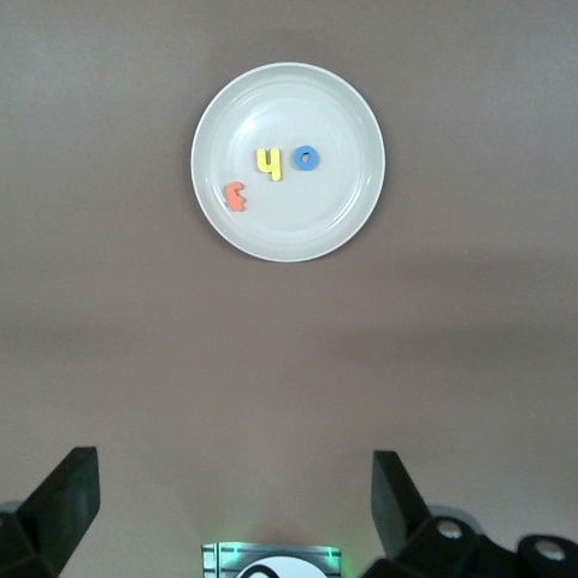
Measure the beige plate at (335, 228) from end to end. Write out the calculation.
Actual size ≈ 19.9 cm
Endpoints: (287, 63), (287, 261)
Size in the image = 261 − 63 = 198 px
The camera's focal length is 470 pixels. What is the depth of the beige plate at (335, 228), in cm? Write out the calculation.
Distance = focal length × actual size ÷ size in the image = 470 × 19.9 ÷ 198 = 47.2 cm
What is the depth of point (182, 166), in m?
0.503
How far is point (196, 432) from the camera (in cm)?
60.0
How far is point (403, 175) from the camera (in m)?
0.497
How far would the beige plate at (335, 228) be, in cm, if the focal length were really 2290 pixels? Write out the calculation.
Distance = focal length × actual size ÷ size in the image = 2290 × 19.9 ÷ 198 = 230.2 cm
